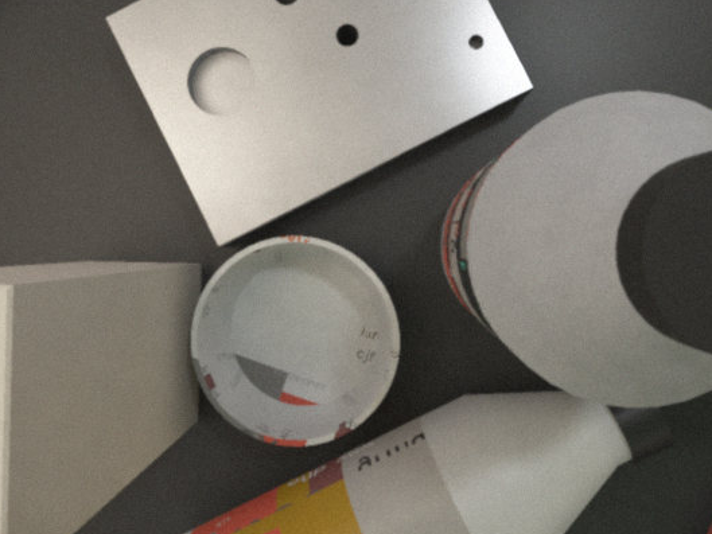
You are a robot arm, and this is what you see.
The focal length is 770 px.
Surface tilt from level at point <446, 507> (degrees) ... 15 degrees
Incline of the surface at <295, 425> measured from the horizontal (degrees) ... 79 degrees
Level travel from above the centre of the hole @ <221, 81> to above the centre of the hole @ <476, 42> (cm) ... 8.6 centimetres
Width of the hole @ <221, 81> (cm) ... 2.4 centimetres
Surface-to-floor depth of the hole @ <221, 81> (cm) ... 0.7 centimetres
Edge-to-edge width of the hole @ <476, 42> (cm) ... 0.5 centimetres
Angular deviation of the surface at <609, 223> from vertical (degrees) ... 29 degrees
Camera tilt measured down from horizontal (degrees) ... 87 degrees
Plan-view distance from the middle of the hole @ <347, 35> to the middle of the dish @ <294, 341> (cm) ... 10.3 centimetres
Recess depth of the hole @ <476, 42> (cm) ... 0.8 centimetres
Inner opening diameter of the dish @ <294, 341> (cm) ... 6.5 centimetres
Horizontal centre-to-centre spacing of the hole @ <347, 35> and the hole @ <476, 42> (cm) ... 4.3 centimetres
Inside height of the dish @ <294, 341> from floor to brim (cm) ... 2.8 centimetres
